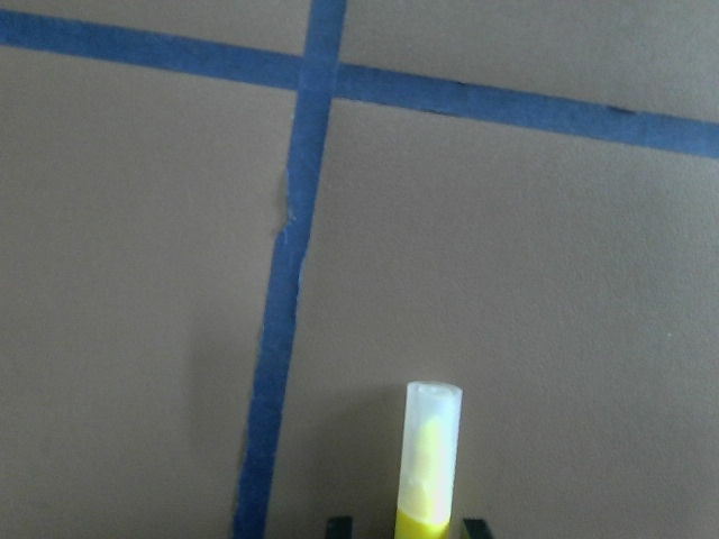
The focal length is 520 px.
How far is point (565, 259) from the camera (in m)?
0.155
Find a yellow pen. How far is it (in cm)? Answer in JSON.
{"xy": [433, 407], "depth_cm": 14.5}
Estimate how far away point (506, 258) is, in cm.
15.5
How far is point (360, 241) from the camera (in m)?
0.154
